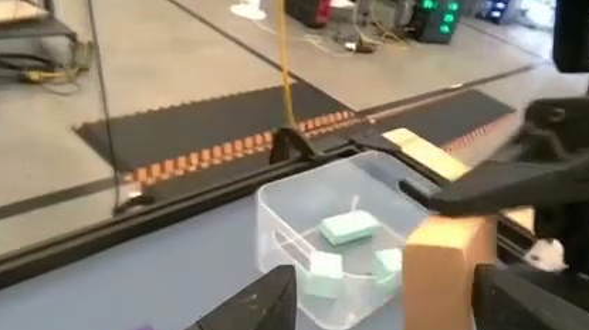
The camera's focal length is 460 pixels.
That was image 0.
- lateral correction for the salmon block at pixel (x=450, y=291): right
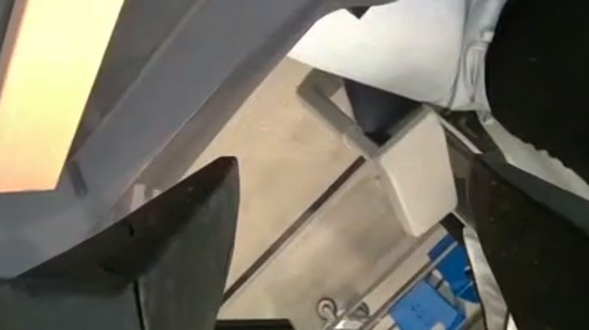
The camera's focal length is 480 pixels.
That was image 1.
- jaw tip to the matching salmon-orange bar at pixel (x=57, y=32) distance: 0.111 m
